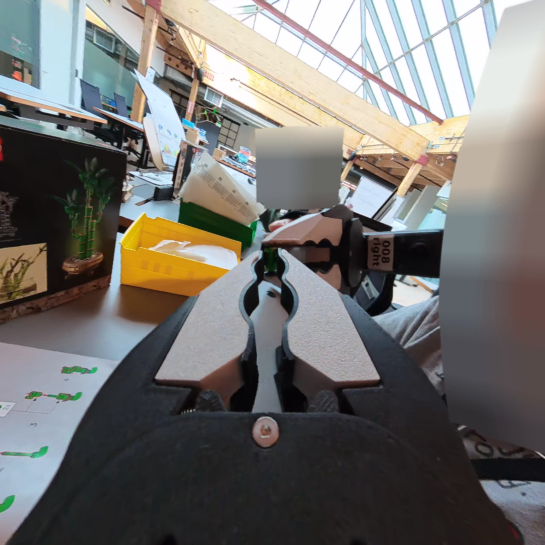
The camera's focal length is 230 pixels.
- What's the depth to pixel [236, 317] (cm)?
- 8.5 cm
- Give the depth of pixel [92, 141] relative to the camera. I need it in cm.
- 34.1 cm
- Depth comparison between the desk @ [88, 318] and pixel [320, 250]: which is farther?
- The desk @ [88, 318]
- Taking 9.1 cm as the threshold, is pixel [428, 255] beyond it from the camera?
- Yes
